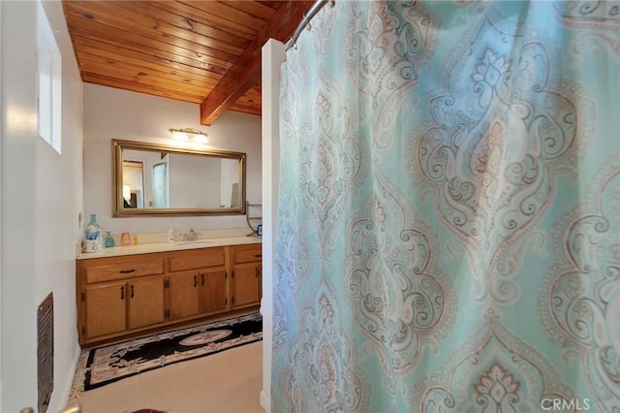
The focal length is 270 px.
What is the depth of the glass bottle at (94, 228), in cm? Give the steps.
Edge pixels: (93, 213), (93, 240)
Actual span ≈ 25.0 cm
Span in the image = 240 - 213 = 27 px
Depth = focal length × actual span / span in the image = 270 × 25.0 / 27 = 250.0 cm
